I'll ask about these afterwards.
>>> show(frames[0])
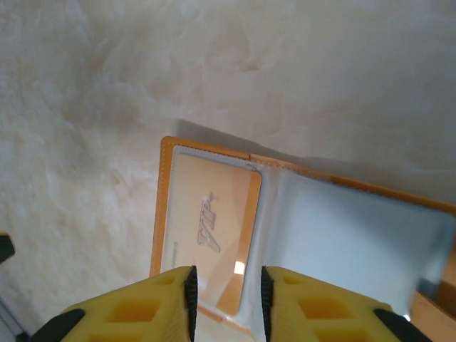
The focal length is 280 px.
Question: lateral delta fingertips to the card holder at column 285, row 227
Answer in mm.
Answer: 27 millimeters right

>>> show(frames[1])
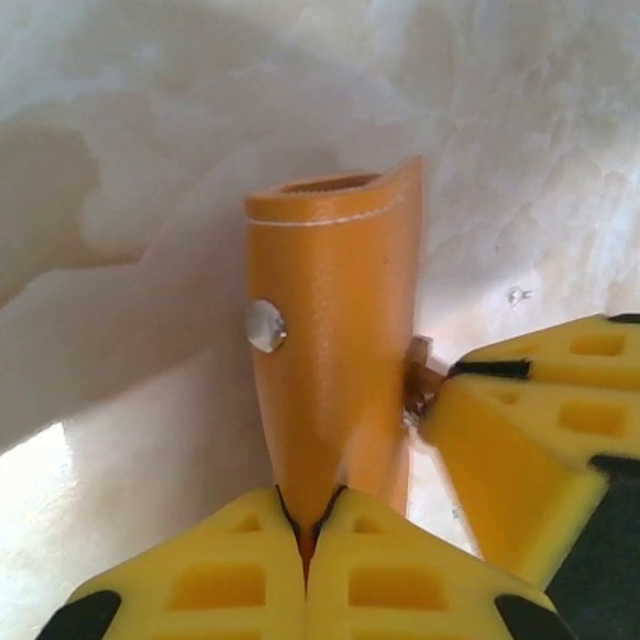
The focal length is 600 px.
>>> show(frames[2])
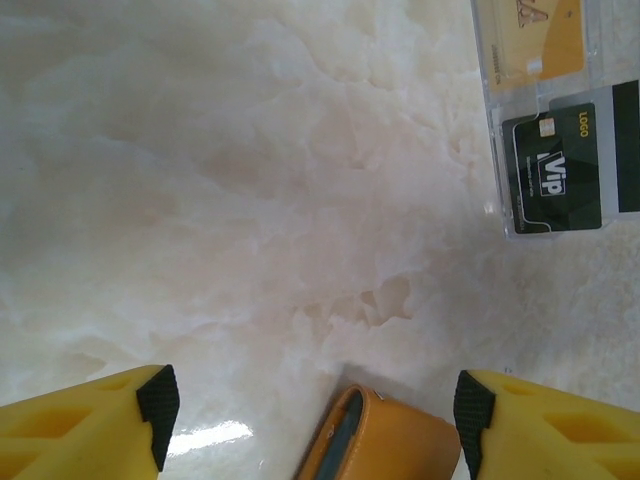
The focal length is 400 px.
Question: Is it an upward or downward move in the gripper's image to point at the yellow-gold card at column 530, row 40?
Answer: Up

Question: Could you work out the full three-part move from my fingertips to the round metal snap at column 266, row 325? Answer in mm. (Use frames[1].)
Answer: 6 millimeters left, 35 millimeters up, 1 millimeter forward

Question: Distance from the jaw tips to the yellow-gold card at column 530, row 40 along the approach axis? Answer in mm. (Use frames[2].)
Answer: ~209 millimeters

